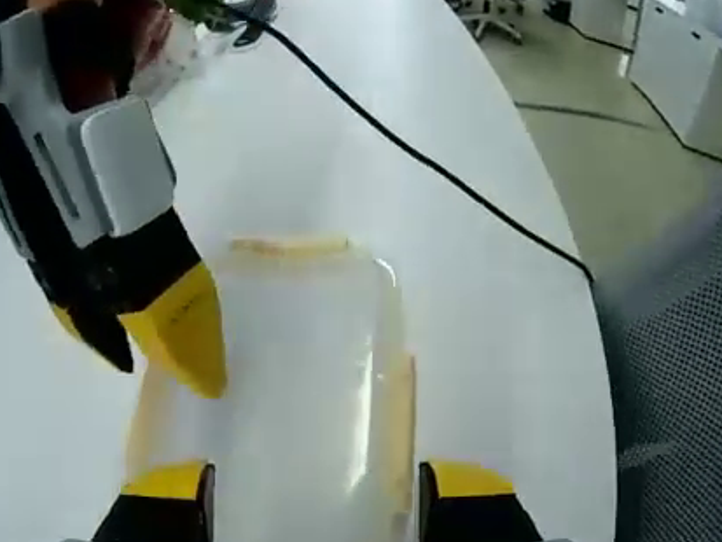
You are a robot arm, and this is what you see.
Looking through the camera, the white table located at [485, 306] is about 23 cm away.
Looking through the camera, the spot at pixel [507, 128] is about 34 cm away.
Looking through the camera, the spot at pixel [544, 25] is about 258 cm away.
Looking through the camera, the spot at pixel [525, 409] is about 19 cm away.
